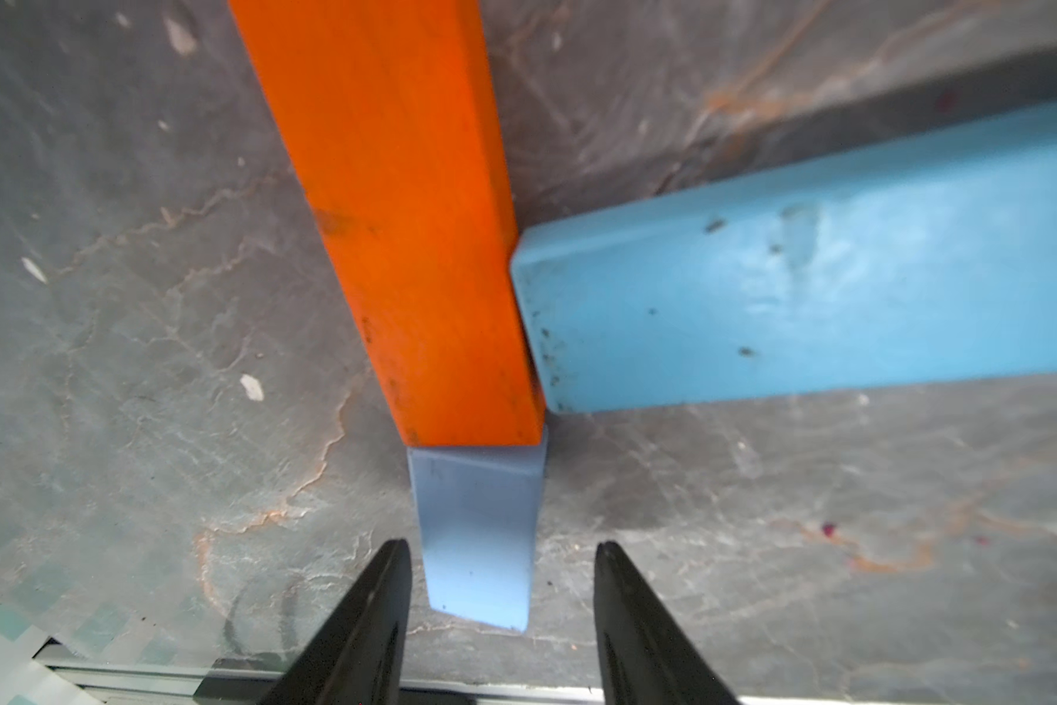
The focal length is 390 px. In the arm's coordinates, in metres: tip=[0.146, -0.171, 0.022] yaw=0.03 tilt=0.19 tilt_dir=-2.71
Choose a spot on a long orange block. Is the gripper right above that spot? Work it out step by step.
Long orange block: at (406, 213)
Going straight down, the gripper lands at: (498, 564)
Offset right in the picture ≈ -0.013 m
Offset up in the picture ≈ 0.078 m
Picture right, in the arm's axes = (cos(yaw), sin(yaw)) = (cos(0.03), sin(0.03)) = (1.000, 0.030)
Picture up, in the arm's axes = (-sin(yaw), cos(yaw)) = (-0.030, 1.000)
Move = offset right × picture right + offset up × picture up = -0.013 × (1.000, 0.030) + 0.078 × (-0.030, 1.000) = (-0.015, 0.078) m
New position = tip + move = (0.146, -0.171) + (-0.015, 0.078) = (0.131, -0.093) m
Length of the move = √((-0.015)² + 0.078²) = 0.079 m
Lined up (within 0.02 m)? 0.079 ≥ 0.02, so no
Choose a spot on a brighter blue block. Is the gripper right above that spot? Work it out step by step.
Brighter blue block: at (784, 299)
Going straight down, the gripper lands at: (498, 564)
Offset right in the picture ≈ 0.038 m
Offset up in the picture ≈ 0.071 m
Picture right, in the arm's axes = (cos(yaw), sin(yaw)) = (cos(0.03), sin(0.03)) = (1.000, 0.030)
Picture up, in the arm's axes = (-sin(yaw), cos(yaw)) = (-0.030, 1.000)
Move = offset right × picture right + offset up × picture up = 0.038 × (1.000, 0.030) + 0.071 × (-0.030, 1.000) = (0.036, 0.072) m
New position = tip + move = (0.146, -0.171) + (0.036, 0.072) = (0.182, -0.099) m
Length of the move = √(0.036² + 0.072²) = 0.080 m
Lined up (within 0.02 m)? 0.080 ≥ 0.02, so no
